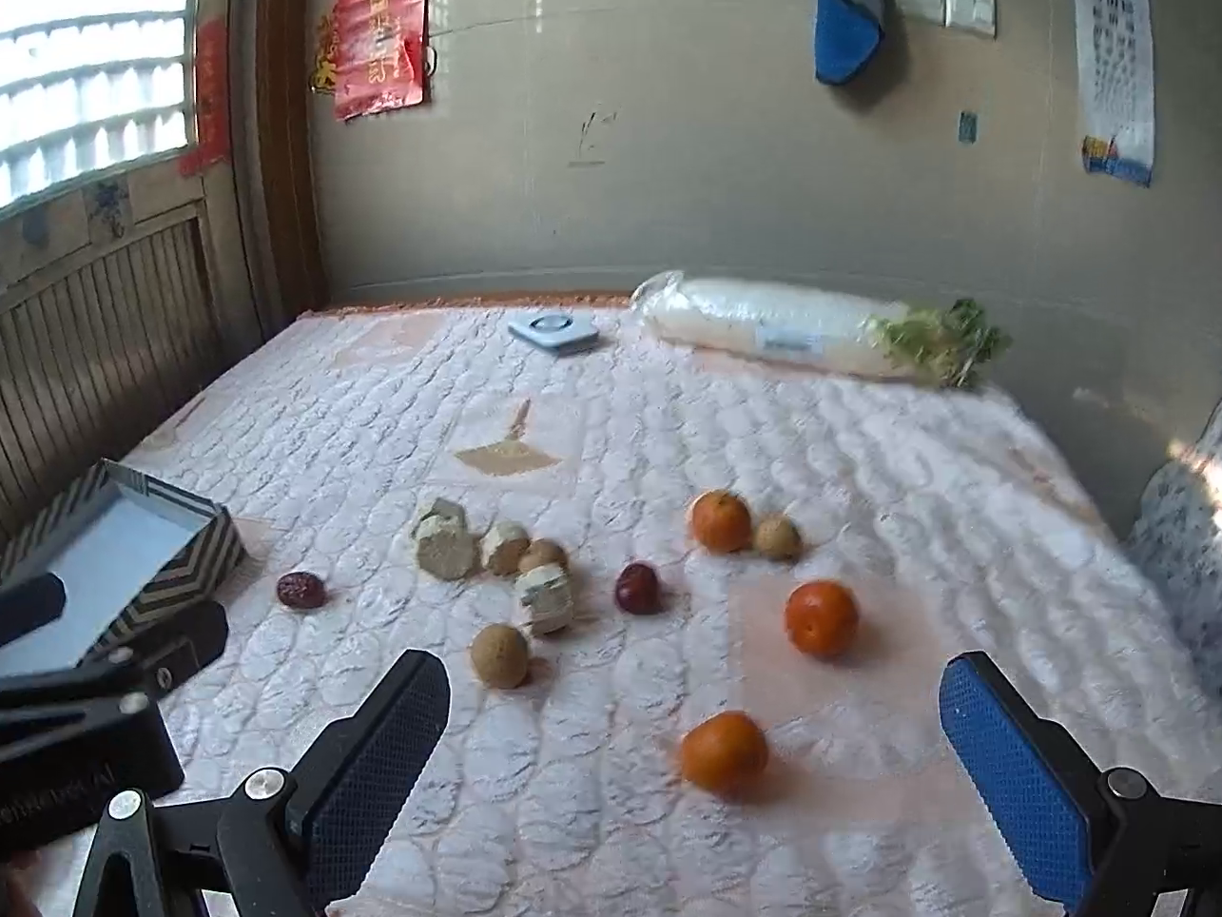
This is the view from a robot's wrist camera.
From what you can see, is the orange seen at (821, 615) narrow enough to fit between fingers opened to 2 inches?
a. Yes b. No
a
Against the orange seen at (821, 615), is the small yellow-brown round fruit seen at (498, 654) positioned right or left in this shot?
a. right b. left
b
